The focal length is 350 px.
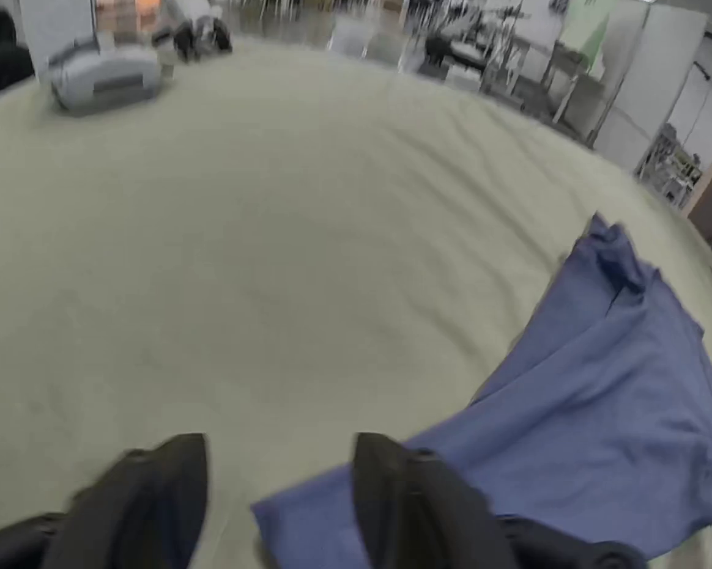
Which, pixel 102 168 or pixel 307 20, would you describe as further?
pixel 307 20

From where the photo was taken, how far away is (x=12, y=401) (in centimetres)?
12.3

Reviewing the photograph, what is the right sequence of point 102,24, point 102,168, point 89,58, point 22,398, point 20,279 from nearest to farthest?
1. point 22,398
2. point 20,279
3. point 102,168
4. point 89,58
5. point 102,24

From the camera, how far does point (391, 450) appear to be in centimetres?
8.9

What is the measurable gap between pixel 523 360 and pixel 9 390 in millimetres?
358

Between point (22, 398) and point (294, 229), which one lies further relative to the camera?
point (294, 229)

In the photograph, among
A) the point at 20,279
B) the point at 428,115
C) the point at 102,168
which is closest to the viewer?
the point at 20,279

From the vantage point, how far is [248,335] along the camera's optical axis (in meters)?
0.205

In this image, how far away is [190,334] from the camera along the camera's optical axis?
19.3 cm

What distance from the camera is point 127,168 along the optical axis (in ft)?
0.923

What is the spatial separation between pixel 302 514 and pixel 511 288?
260 mm

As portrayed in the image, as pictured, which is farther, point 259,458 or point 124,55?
point 124,55

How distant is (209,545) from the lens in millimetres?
123

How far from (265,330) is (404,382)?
94 mm

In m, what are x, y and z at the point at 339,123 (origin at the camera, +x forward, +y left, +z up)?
(0.452, 0.016, 0.224)

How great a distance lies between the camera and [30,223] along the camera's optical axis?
0.204 meters

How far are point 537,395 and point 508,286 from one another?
0.116 m

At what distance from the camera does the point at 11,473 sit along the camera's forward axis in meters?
0.100

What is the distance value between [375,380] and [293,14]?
5714 mm

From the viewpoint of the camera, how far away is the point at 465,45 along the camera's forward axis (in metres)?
3.137

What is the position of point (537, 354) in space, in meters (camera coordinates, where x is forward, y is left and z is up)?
(0.262, -0.152, -0.055)

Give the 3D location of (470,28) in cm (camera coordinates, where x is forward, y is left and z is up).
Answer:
(310.7, -143.1, 279.8)

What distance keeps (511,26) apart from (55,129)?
4.463m
